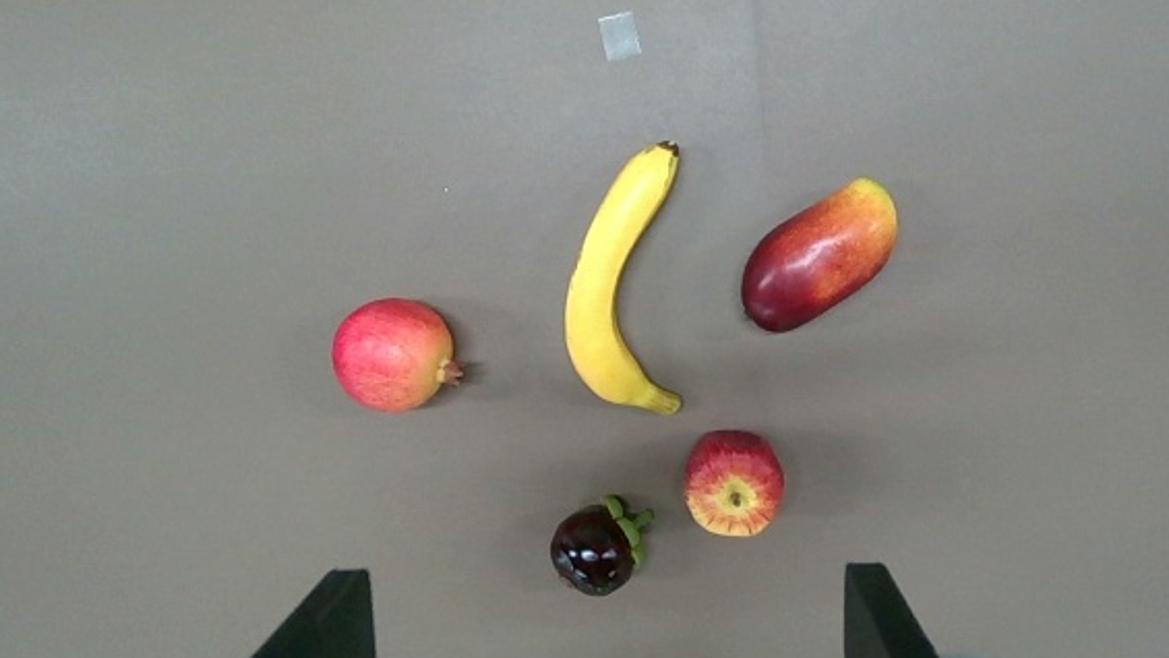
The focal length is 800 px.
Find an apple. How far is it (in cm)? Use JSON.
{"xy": [733, 470], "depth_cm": 53.7}
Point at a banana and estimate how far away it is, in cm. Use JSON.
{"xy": [605, 361], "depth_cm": 55.2}
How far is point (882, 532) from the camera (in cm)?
59.2
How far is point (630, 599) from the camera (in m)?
0.608
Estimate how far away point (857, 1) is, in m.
0.541
